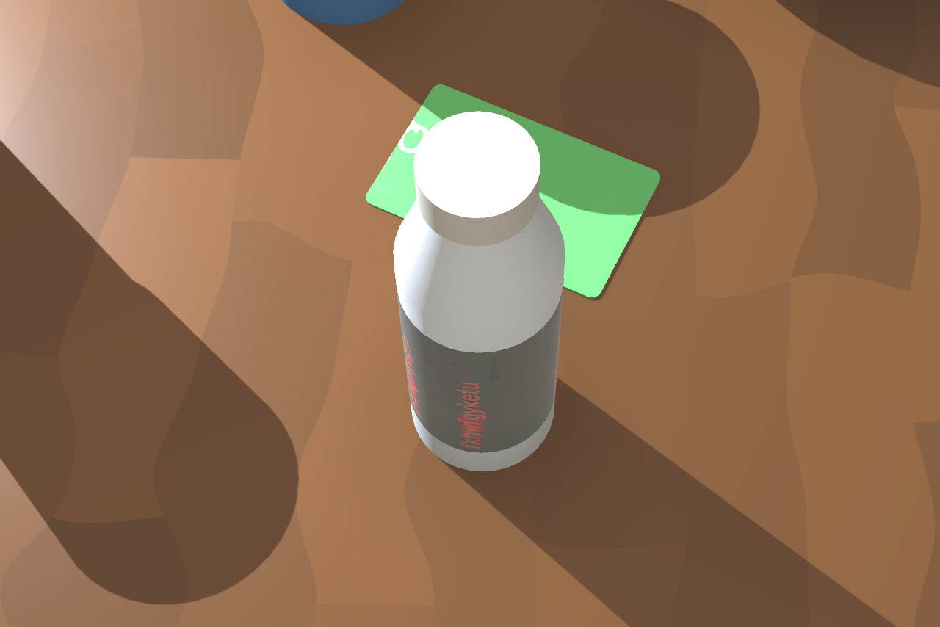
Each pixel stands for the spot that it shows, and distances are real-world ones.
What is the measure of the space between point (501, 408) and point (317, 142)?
5.63 inches

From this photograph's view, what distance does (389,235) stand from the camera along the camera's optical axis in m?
0.527

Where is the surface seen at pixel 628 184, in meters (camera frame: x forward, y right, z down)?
(0.533, 0.053, -0.043)

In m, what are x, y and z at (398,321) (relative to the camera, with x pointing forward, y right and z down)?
(0.512, -0.023, 0.003)

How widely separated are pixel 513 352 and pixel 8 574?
173 millimetres

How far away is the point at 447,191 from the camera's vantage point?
37.2 centimetres

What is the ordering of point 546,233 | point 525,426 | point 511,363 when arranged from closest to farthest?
point 546,233, point 511,363, point 525,426

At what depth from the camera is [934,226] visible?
1.722 feet

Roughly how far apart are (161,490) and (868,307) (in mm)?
231

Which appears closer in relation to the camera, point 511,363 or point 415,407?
point 511,363

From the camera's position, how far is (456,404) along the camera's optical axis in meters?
0.446

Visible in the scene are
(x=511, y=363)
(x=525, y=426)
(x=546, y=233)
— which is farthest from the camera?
(x=525, y=426)

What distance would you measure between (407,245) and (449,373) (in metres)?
0.045

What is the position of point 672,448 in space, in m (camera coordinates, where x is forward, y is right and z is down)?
(0.490, 0.062, 0.041)

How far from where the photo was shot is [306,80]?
21.92 inches

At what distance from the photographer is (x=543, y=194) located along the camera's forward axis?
1.746 ft

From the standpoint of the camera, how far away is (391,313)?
513 mm

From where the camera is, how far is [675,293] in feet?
1.689

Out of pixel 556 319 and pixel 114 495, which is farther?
pixel 114 495

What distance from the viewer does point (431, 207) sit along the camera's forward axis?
0.373 meters

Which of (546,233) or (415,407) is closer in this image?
(546,233)

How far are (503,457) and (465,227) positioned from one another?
0.125 m

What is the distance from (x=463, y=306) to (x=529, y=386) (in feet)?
0.176
